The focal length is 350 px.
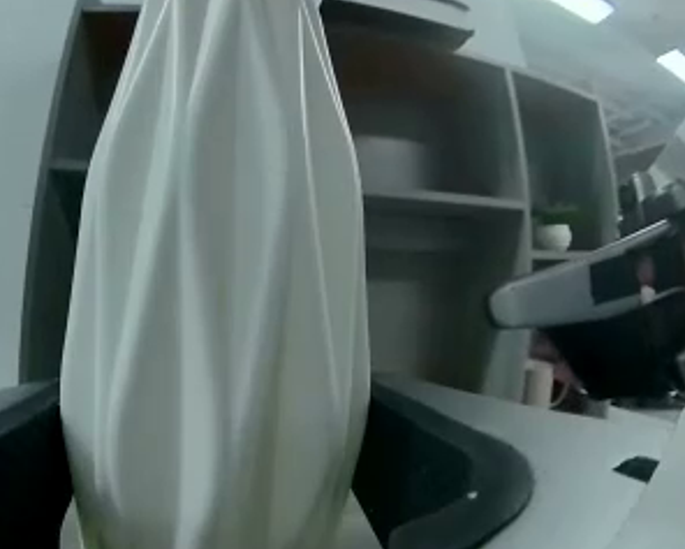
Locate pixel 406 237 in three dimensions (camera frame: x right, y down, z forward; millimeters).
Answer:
(98, -55, 567)

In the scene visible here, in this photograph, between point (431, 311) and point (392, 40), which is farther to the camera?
point (431, 311)

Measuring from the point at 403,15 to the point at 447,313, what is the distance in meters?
0.443

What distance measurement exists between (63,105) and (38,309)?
0.759 feet

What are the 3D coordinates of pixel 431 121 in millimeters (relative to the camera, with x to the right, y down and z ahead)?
(165, -253, 598)

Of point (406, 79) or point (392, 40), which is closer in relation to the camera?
point (392, 40)

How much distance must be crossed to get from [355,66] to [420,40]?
4.01 inches

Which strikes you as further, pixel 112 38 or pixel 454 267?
pixel 454 267

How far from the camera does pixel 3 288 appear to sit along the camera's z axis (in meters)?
0.347

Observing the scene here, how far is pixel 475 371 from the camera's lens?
0.598 m

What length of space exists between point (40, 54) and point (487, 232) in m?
0.781

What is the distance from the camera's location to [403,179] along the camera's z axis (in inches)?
22.69

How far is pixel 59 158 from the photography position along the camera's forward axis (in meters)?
0.271

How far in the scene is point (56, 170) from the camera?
10.37 inches

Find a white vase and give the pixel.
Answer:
(216, 316)

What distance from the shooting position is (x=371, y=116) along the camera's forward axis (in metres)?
0.552

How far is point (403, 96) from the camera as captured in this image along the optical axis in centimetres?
57.6

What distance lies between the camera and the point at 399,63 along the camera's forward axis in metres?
0.480
